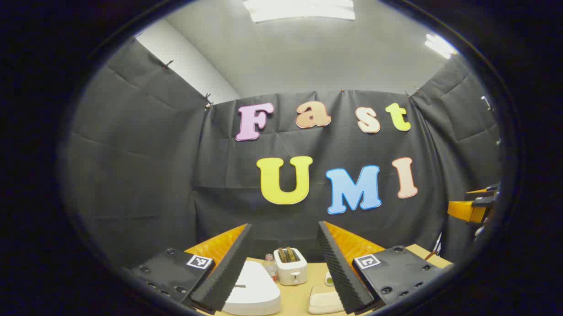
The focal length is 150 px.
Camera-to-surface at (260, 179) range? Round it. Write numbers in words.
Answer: thirty-seven inches
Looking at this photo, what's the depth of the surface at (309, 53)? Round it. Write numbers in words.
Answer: sixty-eight inches
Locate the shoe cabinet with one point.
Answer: shoe cabinet not found
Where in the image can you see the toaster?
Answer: (290, 266)
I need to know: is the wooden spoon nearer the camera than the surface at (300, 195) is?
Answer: wooden spoon not found
